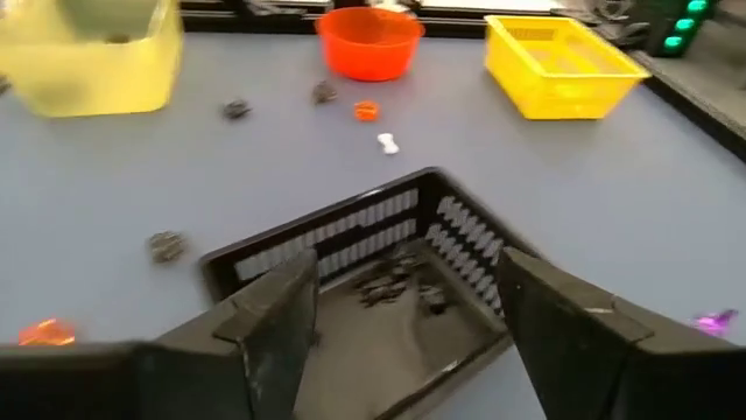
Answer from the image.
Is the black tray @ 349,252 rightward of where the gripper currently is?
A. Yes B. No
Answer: B
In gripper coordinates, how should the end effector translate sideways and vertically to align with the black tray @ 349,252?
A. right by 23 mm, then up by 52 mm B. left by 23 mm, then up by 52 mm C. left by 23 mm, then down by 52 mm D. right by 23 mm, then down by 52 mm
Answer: C
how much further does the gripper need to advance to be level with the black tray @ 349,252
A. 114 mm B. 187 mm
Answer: A
